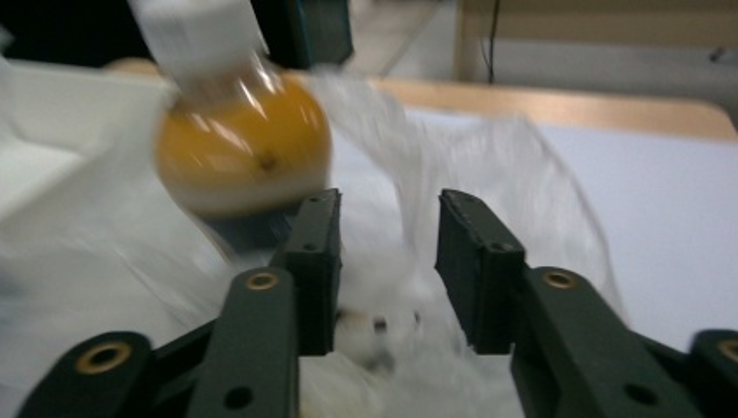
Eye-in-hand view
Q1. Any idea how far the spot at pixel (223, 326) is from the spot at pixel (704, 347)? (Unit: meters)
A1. 0.072

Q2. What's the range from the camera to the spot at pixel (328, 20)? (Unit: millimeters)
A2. 1734

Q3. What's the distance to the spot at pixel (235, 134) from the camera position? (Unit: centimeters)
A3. 11.0

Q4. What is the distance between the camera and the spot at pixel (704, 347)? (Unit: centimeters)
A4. 5.5

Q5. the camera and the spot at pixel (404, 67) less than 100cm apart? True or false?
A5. False.

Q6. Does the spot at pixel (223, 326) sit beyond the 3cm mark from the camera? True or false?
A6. True.

